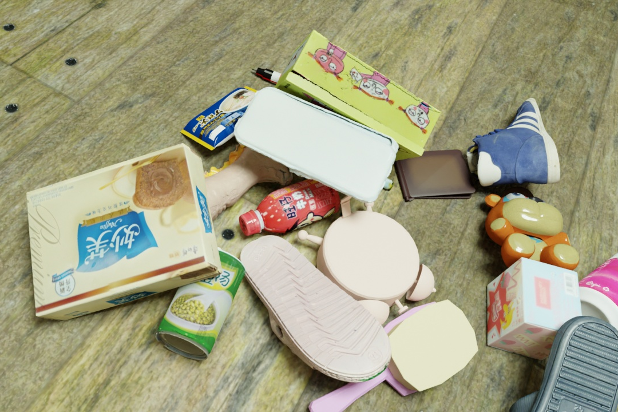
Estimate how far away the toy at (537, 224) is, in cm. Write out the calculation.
Edge pixels: (486, 196), (575, 268)
Actual span ≈ 16.4 cm
Apparent span = √((575 - 486)² + (268 - 196)²) = 114 px
Focal length ≈ 530 px
Depth = focal length × actual span / apparent span = 530 × 16.4 / 114 = 76.2 cm
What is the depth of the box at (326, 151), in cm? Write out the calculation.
Edge pixels: (244, 112), (389, 175)
Actual span ≈ 21.7 cm
Apparent span = √((389 - 244)² + (175 - 112)²) = 158 px
Depth = focal length × actual span / apparent span = 530 × 21.7 / 158 = 72.8 cm
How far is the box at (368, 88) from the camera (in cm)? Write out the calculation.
Edge pixels: (291, 56), (428, 138)
Actual span ≈ 23.3 cm
Apparent span = √((428 - 291)² + (138 - 56)²) = 160 px
Depth = focal length × actual span / apparent span = 530 × 23.3 / 160 = 77.2 cm
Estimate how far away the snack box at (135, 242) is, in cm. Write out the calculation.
Edge pixels: (30, 257), (208, 204)
Actual span ≈ 21.6 cm
Apparent span = √((208 - 30)² + (257 - 204)²) = 186 px
Depth = focal length × actual span / apparent span = 530 × 21.6 / 186 = 61.5 cm
